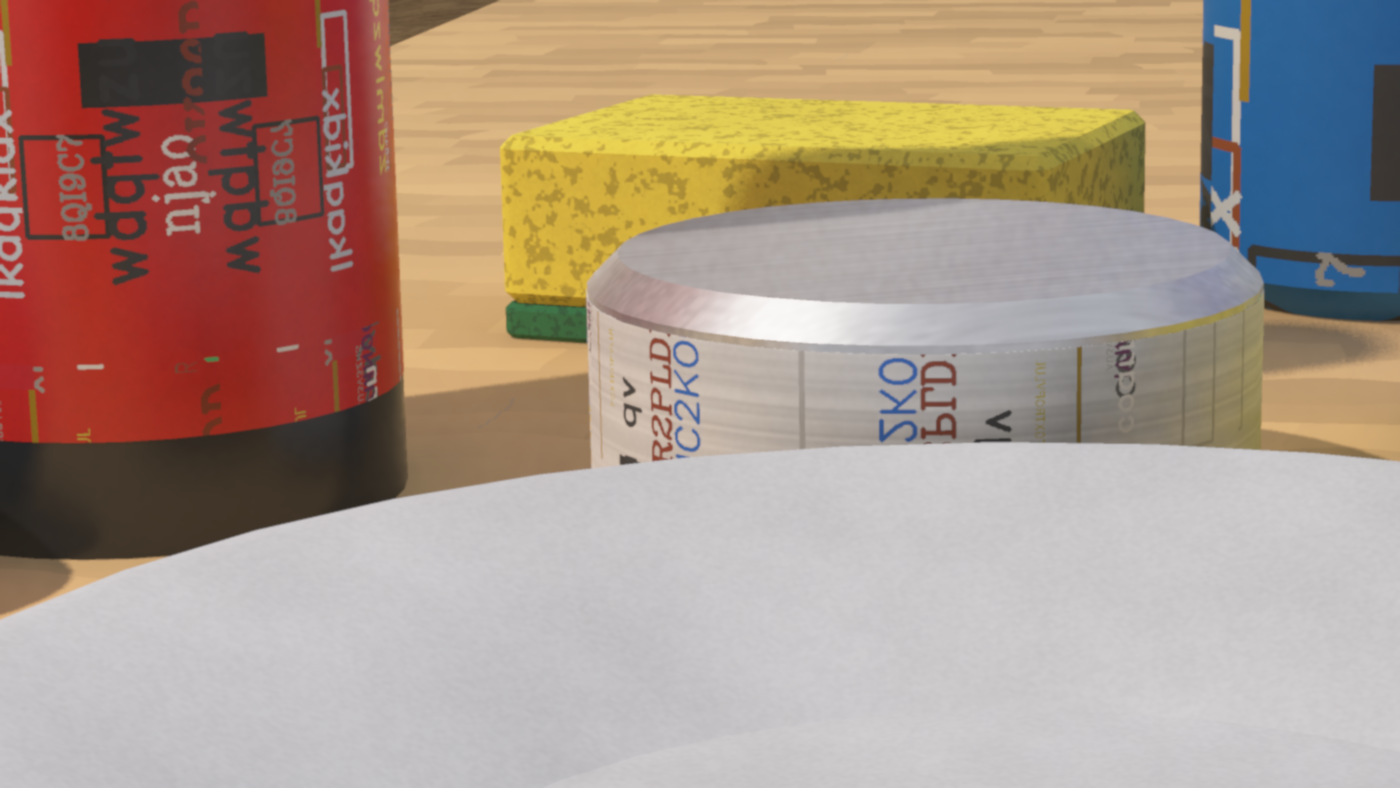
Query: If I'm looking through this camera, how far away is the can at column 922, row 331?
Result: 33.4 centimeters
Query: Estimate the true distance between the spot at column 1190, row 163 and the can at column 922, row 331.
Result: 35.7 centimeters
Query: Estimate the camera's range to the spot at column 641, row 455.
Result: 35.5 centimeters
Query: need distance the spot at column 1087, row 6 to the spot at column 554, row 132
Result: 59.3 centimeters
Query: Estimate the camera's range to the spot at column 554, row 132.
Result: 49.3 centimeters
